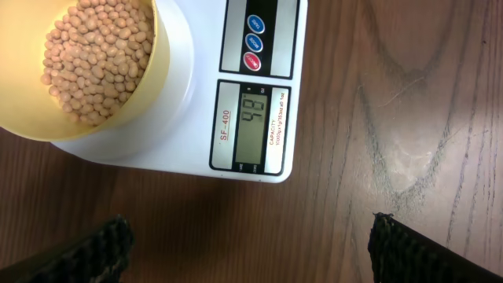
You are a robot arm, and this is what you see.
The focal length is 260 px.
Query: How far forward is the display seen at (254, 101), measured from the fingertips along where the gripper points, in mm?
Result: 119 mm
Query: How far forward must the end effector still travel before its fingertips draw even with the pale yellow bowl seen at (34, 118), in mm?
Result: 75 mm
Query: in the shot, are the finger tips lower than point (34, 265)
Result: no
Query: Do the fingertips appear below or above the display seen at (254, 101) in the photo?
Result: below
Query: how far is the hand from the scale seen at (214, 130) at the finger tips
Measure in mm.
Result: 112 mm
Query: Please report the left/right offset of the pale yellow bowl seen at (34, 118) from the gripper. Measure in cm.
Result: left 13.5 cm
